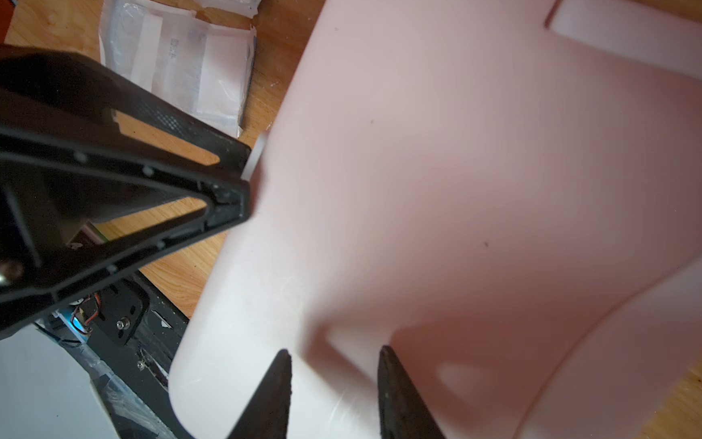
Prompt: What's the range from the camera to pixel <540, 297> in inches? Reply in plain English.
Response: Approximately 3.5 inches.

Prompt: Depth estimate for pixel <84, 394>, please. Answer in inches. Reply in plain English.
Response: Around 13.4 inches.

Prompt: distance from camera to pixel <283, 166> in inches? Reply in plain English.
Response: Estimated at 4.1 inches.

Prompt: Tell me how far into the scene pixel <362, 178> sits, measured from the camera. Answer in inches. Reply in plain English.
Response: Its depth is about 3.8 inches.

